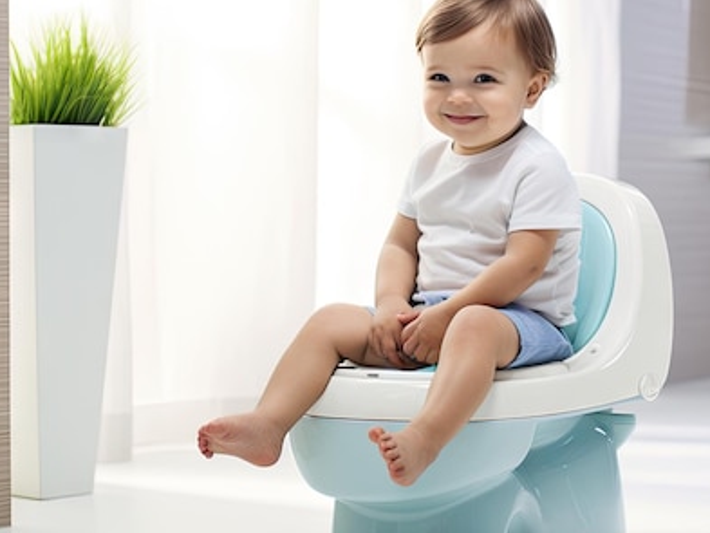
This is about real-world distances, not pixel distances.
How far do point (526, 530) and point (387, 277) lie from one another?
13.4 inches

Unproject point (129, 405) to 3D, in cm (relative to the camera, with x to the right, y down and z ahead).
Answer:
(-37, 23, 257)

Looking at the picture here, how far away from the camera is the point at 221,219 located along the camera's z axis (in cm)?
276

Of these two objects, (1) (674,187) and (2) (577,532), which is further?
(1) (674,187)

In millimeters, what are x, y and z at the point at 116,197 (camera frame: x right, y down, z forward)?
(-342, -99, 2268)

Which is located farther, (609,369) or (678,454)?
(678,454)

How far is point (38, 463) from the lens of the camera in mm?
2196

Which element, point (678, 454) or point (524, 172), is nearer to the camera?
point (524, 172)

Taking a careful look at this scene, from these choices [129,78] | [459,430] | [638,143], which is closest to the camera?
[459,430]

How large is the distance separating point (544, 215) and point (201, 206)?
1.08 metres

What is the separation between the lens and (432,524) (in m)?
1.73

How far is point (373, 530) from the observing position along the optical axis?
176cm

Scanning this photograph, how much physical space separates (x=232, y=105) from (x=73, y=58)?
1.80ft

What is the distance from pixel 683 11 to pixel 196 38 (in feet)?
5.60

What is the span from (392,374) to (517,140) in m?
0.36

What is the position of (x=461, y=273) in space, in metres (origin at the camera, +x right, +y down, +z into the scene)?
(0.13, 0.01, 1.84)

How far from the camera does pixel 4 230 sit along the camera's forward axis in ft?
6.71

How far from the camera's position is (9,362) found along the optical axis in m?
2.11

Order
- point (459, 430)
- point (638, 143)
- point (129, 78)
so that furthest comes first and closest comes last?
1. point (638, 143)
2. point (129, 78)
3. point (459, 430)

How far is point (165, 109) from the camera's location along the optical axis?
269cm

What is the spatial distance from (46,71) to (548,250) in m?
0.83

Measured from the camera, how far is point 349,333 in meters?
1.76

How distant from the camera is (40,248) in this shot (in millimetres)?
2196
